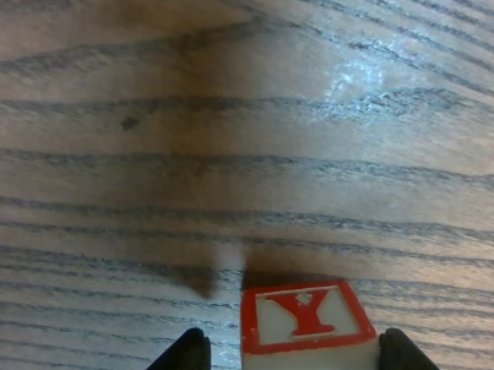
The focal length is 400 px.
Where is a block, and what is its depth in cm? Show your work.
Location: (309, 346)
Endpoints: (242, 355), (378, 355)
Size in pixels = 378 - 242 = 136 px
Actual size ≈ 2.9 cm
Depth = focal length · actual size / size in pixels = 400 · 2.9 / 136 = 8.5 cm
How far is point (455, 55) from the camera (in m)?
0.098
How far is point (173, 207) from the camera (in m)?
0.101
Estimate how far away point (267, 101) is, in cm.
9.6
